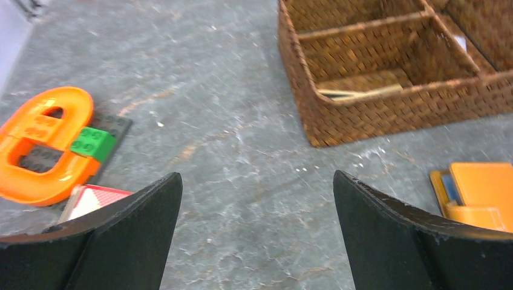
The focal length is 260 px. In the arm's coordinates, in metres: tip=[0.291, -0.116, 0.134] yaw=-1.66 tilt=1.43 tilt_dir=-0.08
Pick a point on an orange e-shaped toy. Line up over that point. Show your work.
Orange e-shaped toy: at (29, 187)
Where the gripper would land: (267, 230)
Error right in the image ≈ -0.243 m
Error up in the image ≈ 0.041 m
Image right, in the arm's axes = (cos(yaw), sin(yaw)) = (cos(-1.66), sin(-1.66)) = (-0.089, -0.996)
Image up, in the arm's axes = (-sin(yaw), cos(yaw)) = (0.996, -0.089)
Move = error right × image right + error up × image up = -0.243 × (-0.089, -0.996) + 0.041 × (0.996, -0.089) = (0.062, 0.238) m
New position = tip + move = (0.291, -0.116) + (0.062, 0.238) = (0.353, 0.122) m
Length of the move = √(0.062² + 0.238²) = 0.246 m
Lined up to begin with (within 0.02 m)? 0.246 ≥ 0.02, so no
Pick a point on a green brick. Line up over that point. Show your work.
Green brick: at (93, 144)
Where the gripper would land: (267, 230)
Error right in the image ≈ -0.186 m
Error up in the image ≈ 0.087 m
Image right, in the arm's axes = (cos(yaw), sin(yaw)) = (cos(-1.66), sin(-1.66)) = (-0.089, -0.996)
Image up, in the arm's axes = (-sin(yaw), cos(yaw)) = (0.996, -0.089)
Move = error right × image right + error up × image up = -0.186 × (-0.089, -0.996) + 0.087 × (0.996, -0.089) = (0.103, 0.178) m
New position = tip + move = (0.291, -0.116) + (0.103, 0.178) = (0.394, 0.062) m
Length of the move = √(0.103² + 0.178²) = 0.206 m
Lined up to begin with (within 0.02 m)? 0.206 ≥ 0.02, so no
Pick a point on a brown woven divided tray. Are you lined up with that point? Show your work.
Brown woven divided tray: at (362, 45)
Where the gripper would land: (267, 230)
Error right in the image ≈ 0.115 m
Error up in the image ≈ 0.188 m
Image right, in the arm's axes = (cos(yaw), sin(yaw)) = (cos(-1.66), sin(-1.66)) = (-0.089, -0.996)
Image up, in the arm's axes = (-sin(yaw), cos(yaw)) = (0.996, -0.089)
Move = error right × image right + error up × image up = 0.115 × (-0.089, -0.996) + 0.188 × (0.996, -0.089) = (0.177, -0.131) m
New position = tip + move = (0.291, -0.116) + (0.177, -0.131) = (0.468, -0.247) m
Length of the move = √(0.177² + (-0.131)²) = 0.220 m
Lined up (within 0.02 m)? 0.220 ≥ 0.02, so no
